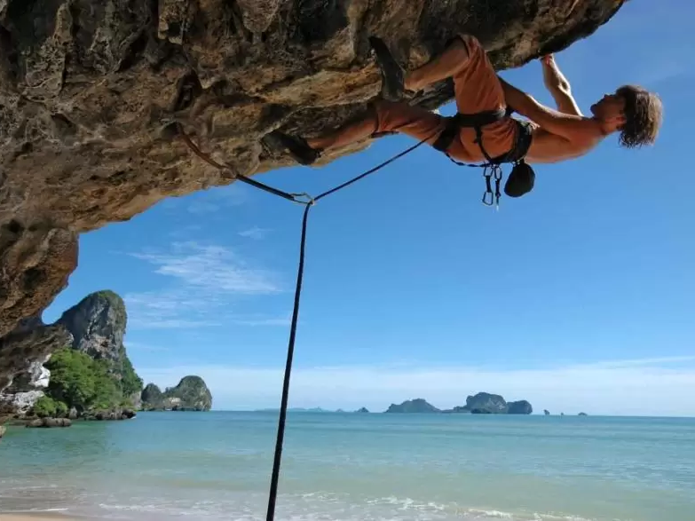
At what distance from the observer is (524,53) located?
3.77m

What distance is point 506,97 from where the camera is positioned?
11.7 feet

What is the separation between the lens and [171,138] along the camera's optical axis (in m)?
4.00

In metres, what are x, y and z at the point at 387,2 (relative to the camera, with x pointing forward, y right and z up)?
(3.20, 0.22, 1.42)

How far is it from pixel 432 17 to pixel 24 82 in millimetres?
2268

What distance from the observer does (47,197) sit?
454 cm

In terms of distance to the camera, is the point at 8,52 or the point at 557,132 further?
the point at 557,132

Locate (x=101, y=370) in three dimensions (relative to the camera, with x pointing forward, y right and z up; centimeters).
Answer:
(6764, -2758, -1240)

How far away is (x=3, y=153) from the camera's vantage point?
363cm

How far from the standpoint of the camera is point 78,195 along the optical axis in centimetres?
458

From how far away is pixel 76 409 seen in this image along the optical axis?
187 ft

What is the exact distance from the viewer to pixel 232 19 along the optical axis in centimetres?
306

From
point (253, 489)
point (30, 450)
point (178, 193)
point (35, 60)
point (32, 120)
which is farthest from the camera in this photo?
point (30, 450)

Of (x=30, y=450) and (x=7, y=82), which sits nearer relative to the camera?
(x=7, y=82)

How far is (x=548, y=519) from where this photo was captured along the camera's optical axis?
11.0 meters

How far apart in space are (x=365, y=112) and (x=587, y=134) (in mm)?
1397

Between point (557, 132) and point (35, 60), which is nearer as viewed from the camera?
point (35, 60)

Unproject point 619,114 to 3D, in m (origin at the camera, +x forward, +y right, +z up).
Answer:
(3.42, 1.64, 0.88)

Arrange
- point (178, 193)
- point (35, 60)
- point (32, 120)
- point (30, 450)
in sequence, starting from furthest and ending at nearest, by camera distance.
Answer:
1. point (30, 450)
2. point (178, 193)
3. point (32, 120)
4. point (35, 60)

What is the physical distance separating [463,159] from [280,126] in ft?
4.12

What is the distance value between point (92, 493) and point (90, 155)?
1074 centimetres

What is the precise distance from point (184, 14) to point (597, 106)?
2.43 m

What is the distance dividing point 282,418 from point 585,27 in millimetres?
2981
